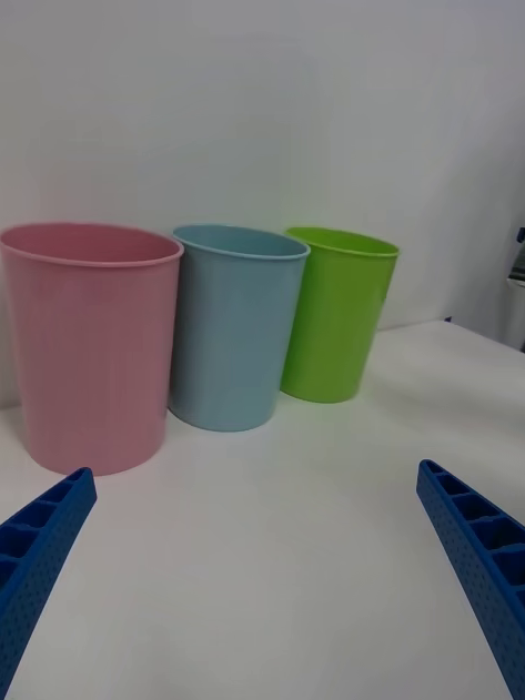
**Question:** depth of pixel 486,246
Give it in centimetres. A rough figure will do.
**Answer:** 106

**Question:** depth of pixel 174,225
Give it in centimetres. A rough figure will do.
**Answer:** 56

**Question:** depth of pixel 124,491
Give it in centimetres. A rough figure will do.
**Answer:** 42

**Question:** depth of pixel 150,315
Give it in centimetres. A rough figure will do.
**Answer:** 40

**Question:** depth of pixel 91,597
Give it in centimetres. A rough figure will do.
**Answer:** 33

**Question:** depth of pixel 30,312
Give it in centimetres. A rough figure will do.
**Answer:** 37

